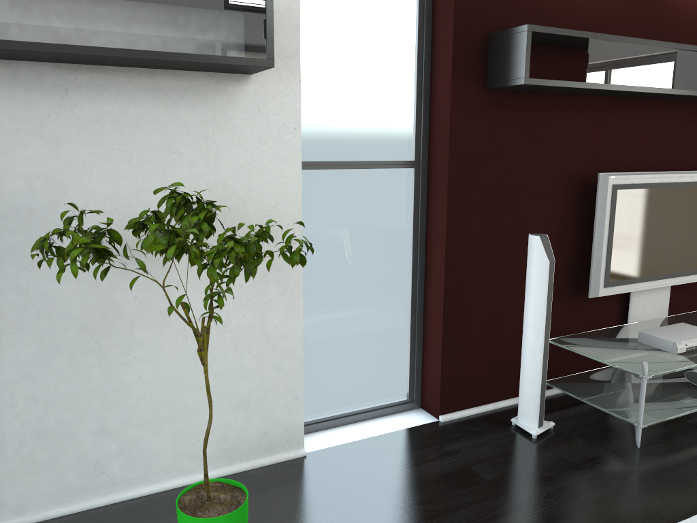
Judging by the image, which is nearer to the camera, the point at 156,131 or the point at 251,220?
the point at 156,131

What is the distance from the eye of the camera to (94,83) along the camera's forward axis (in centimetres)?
253

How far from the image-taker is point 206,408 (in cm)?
300

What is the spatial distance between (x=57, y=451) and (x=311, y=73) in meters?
2.21

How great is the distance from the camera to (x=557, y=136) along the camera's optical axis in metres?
3.77

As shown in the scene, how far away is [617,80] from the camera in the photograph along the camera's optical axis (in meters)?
3.51

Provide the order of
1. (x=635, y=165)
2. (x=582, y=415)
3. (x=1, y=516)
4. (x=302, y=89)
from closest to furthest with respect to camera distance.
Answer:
(x=1, y=516), (x=302, y=89), (x=582, y=415), (x=635, y=165)

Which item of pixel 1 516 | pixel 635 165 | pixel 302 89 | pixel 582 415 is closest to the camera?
pixel 1 516

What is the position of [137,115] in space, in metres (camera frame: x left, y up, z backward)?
(0.92, 0.64, -2.63)

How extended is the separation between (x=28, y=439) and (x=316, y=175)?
1.87 m

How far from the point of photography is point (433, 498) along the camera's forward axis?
9.47 ft

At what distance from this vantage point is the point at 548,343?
3.48 metres

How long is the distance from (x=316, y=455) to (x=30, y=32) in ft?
7.83

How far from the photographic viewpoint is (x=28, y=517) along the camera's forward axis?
2.69 meters

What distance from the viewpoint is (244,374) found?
3.07 metres

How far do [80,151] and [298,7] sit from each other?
3.96 ft

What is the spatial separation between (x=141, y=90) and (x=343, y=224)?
4.26 ft

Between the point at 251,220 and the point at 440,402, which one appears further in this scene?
the point at 440,402

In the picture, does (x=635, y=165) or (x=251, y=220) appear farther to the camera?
(x=635, y=165)

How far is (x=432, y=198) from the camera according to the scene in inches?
141

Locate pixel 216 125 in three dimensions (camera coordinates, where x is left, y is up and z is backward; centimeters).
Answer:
(61, 63, -279)

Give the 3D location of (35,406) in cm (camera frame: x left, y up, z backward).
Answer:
(137, -63, -264)

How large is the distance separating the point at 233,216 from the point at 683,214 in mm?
3120
